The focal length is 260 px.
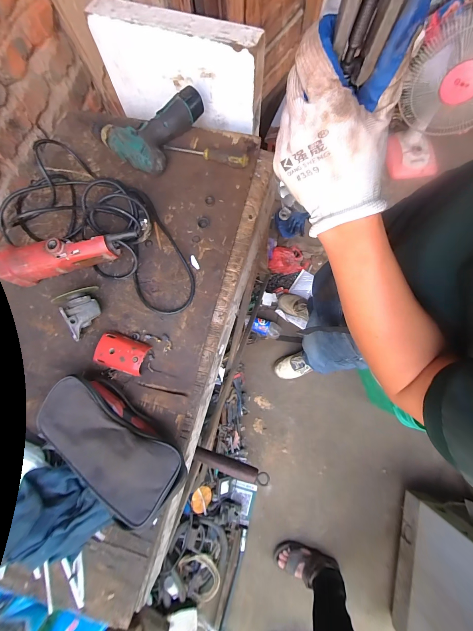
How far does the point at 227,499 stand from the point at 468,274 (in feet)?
3.739

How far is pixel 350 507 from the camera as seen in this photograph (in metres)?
1.106

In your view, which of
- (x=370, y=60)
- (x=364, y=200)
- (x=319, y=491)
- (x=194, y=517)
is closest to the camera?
(x=370, y=60)

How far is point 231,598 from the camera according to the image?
896 mm

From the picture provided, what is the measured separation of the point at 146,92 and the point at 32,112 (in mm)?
276

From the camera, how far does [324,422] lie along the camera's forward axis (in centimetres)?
118.7

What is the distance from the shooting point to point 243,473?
1.751 ft

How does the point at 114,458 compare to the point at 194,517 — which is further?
the point at 194,517

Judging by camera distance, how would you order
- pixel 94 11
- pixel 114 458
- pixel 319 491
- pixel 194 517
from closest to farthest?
pixel 114 458 < pixel 94 11 < pixel 194 517 < pixel 319 491

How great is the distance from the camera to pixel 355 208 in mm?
218

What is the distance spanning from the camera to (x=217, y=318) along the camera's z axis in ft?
1.601

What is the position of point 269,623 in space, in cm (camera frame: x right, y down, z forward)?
(11.8, 109.0, 91.3)

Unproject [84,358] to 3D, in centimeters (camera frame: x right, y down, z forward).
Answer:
(-27.7, 7.8, 47.0)

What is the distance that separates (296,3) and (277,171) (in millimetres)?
1165

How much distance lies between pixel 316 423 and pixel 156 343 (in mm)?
981

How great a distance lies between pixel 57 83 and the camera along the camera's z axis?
0.641 m

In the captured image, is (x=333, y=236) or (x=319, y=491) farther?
(x=319, y=491)

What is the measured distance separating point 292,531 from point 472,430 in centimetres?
117.9

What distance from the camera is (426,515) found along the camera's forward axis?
1056mm

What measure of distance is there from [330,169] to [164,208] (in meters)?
0.414

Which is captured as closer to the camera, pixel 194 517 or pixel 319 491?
pixel 194 517

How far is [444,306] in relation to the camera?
0.279 m

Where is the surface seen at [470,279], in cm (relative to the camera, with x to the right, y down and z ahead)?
(22.8, -3.5, 25.2)
